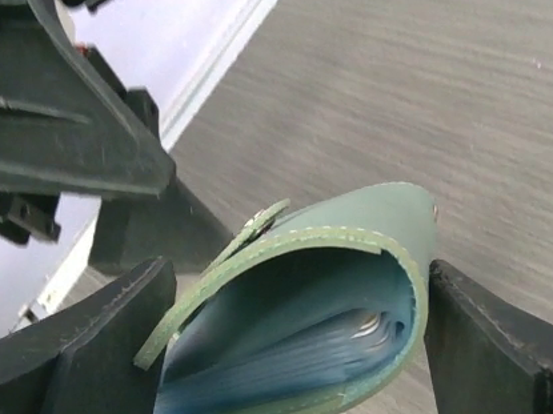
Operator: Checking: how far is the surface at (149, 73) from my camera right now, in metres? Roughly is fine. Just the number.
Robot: 0.64
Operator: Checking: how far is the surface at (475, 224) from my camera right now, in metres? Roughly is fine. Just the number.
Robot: 0.40
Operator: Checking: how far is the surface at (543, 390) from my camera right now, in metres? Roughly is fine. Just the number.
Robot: 0.07
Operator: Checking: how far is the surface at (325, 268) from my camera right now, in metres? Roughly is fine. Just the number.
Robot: 0.13
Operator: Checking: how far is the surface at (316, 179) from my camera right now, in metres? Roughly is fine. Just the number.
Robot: 0.48
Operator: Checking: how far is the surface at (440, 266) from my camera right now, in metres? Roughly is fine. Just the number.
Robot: 0.14
